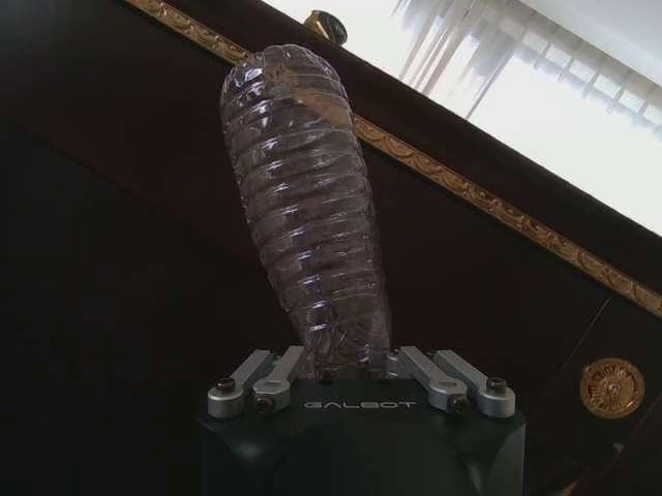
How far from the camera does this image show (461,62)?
1438 mm

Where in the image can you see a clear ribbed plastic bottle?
[305, 207]
